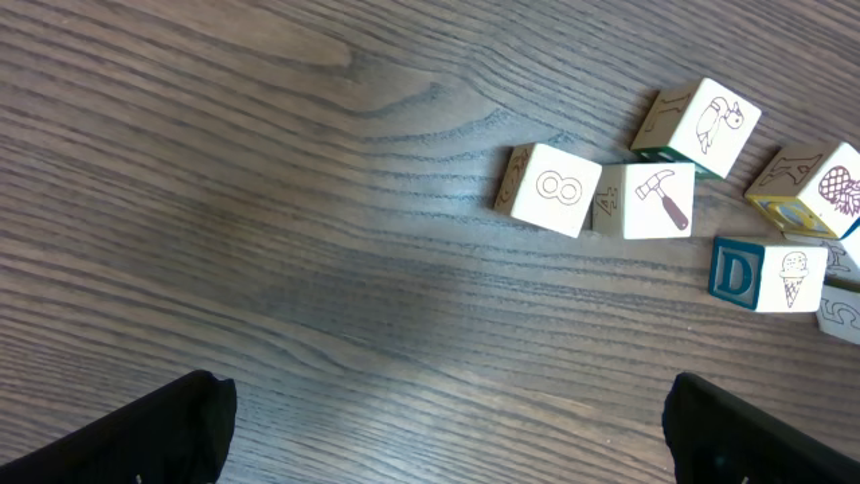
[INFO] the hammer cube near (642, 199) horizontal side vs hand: right
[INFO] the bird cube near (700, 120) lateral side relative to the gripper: right
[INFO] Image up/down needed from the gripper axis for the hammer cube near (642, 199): up
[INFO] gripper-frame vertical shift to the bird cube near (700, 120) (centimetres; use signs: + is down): -4.0
